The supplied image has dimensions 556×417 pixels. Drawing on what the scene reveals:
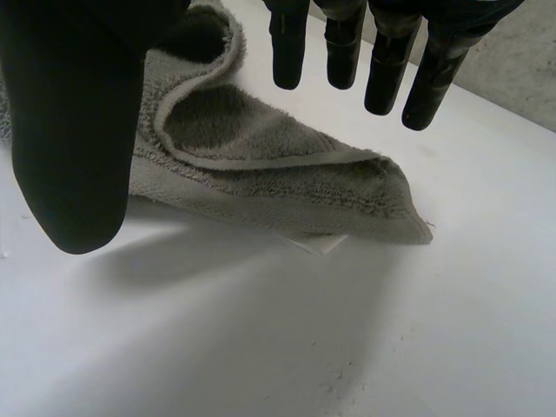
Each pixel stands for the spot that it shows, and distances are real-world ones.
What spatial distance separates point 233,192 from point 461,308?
0.383 feet

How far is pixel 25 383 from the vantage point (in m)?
0.087

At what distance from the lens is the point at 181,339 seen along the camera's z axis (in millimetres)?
106

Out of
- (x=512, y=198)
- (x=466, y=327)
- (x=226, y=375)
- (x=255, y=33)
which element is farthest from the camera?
(x=255, y=33)

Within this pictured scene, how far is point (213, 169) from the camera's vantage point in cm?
16.4

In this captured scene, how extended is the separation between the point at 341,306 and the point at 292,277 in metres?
0.022

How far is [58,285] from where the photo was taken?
108 mm

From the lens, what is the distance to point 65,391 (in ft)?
0.288

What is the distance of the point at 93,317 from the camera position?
4.09 inches

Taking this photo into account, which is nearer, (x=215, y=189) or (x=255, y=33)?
(x=215, y=189)

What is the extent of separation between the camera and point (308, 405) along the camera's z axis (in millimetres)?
102

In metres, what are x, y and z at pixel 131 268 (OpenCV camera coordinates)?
(-0.050, 0.022, 0.120)

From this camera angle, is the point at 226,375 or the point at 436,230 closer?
the point at 226,375

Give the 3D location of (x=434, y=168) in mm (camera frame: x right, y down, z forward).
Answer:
(120, -28, 257)

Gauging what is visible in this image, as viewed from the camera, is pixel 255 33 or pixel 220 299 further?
pixel 255 33

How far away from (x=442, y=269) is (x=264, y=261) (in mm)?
94

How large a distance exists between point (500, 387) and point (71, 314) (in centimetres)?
15.4

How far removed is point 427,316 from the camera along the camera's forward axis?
0.472 ft

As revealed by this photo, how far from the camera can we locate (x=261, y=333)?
11.6 centimetres

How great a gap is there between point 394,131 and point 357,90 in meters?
0.079

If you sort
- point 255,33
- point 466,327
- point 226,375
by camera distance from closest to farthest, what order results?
point 226,375, point 466,327, point 255,33

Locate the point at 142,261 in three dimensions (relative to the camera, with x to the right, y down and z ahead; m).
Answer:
(-0.047, 0.020, 0.123)

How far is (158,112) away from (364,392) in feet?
0.473
